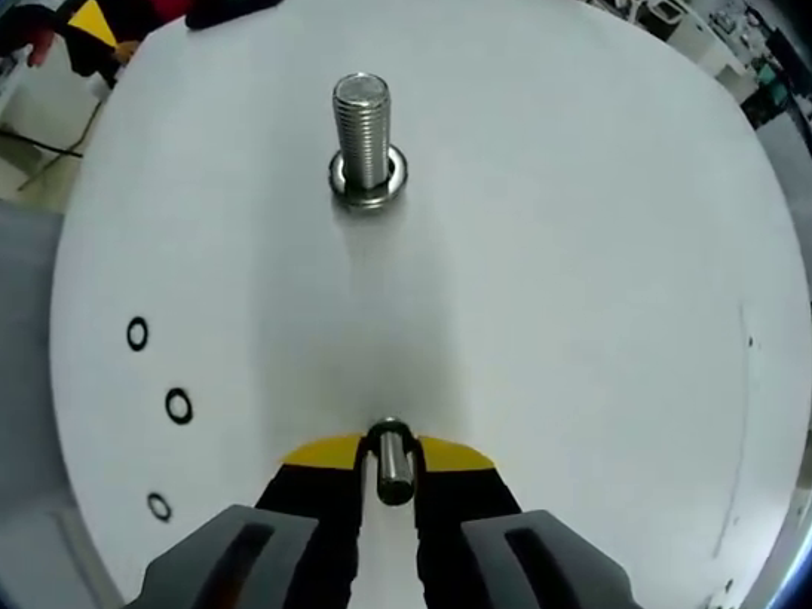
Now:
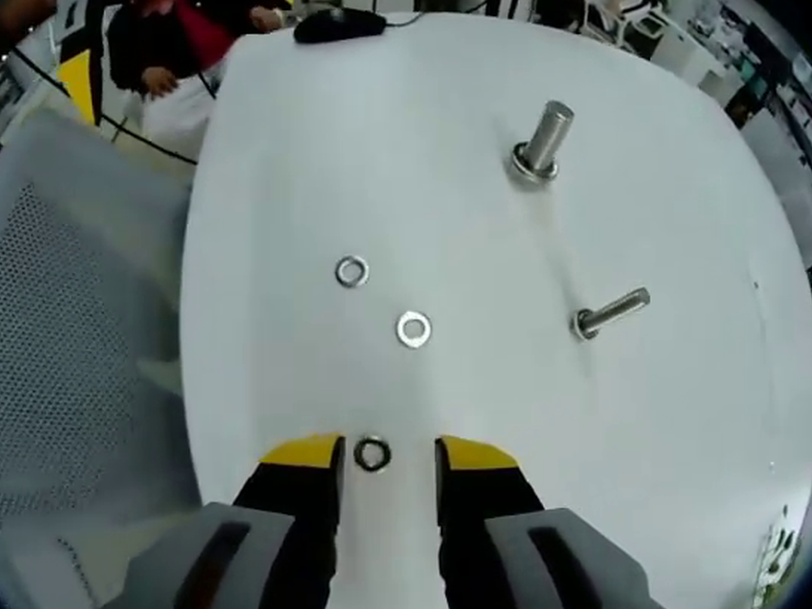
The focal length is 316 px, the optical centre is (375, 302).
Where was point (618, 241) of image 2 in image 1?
[515, 295]
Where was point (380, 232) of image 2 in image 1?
[169, 285]
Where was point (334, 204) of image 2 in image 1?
[141, 247]
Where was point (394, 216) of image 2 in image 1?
[184, 263]
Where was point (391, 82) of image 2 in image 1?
[250, 69]
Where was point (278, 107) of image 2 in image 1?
[139, 119]
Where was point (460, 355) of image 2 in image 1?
[225, 440]
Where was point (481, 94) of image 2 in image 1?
[359, 67]
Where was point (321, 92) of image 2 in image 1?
[178, 95]
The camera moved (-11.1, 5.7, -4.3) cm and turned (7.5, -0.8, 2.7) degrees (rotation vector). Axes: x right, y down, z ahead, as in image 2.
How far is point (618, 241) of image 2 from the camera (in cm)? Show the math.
Same point in image 1: (515, 295)
Lens distortion: too large to triangulate
Estimated depth ≈ 17.9 cm
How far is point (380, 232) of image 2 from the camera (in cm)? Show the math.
Same point in image 1: (169, 285)
Lens distortion: too large to triangulate
Estimated depth ≈ 18.6 cm
